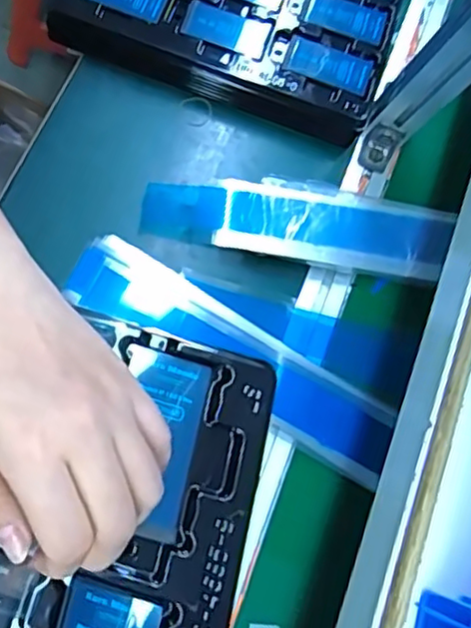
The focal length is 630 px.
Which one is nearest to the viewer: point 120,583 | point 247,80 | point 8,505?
point 8,505

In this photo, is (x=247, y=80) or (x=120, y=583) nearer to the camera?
(x=120, y=583)

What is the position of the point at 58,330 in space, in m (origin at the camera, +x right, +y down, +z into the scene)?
(-0.081, 0.007, 0.281)

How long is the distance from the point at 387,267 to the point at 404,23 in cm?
29.4

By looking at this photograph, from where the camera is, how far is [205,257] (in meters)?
0.60

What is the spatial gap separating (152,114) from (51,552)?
0.47 m

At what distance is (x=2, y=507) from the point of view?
0.26 meters

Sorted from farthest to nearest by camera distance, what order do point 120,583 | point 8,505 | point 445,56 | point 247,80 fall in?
point 247,80, point 445,56, point 120,583, point 8,505

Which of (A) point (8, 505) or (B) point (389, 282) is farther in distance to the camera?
(B) point (389, 282)

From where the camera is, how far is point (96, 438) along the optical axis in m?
0.26

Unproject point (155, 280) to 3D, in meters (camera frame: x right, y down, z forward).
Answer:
(-0.076, -0.033, 0.579)

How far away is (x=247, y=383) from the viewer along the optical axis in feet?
1.09

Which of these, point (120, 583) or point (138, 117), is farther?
point (138, 117)

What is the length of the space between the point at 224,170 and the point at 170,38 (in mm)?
140

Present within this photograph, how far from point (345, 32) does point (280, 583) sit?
516mm

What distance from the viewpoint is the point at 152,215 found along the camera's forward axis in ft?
1.94

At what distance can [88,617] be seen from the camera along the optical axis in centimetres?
30.1

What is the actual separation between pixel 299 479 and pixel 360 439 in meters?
0.06

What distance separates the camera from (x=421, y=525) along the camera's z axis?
35.9 centimetres

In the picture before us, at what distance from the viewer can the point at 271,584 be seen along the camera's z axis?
0.60m

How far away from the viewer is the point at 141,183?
60.2cm

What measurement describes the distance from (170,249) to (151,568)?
333 mm

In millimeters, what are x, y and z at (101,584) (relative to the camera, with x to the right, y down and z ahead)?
(-64, 122, 304)
